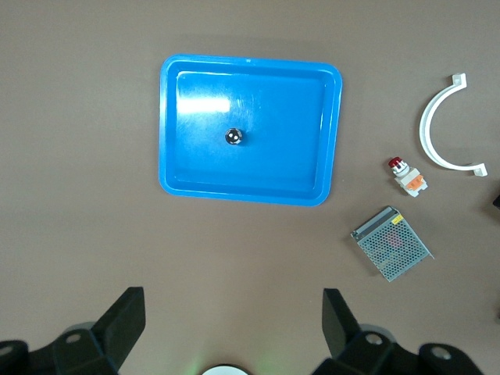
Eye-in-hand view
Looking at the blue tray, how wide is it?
approx. 13.1 inches
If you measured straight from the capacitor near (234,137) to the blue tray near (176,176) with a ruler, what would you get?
approx. 6.1 inches
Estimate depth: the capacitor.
approx. 21.6 inches
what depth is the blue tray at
approx. 24.2 inches
